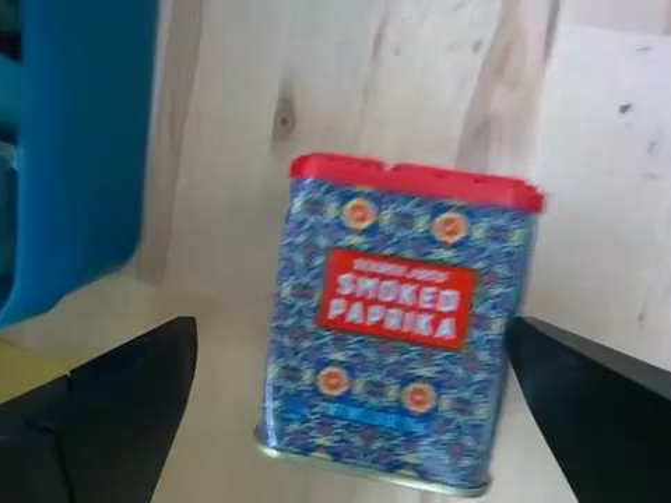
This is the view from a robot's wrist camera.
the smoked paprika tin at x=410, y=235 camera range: 4.3 inches.
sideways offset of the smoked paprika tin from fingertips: Right 0.5 inches.
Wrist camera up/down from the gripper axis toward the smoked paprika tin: Up.
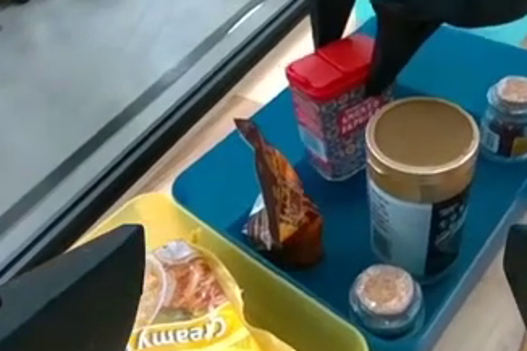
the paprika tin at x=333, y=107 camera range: 13.3 inches.
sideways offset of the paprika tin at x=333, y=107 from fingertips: Right 0.9 inches.
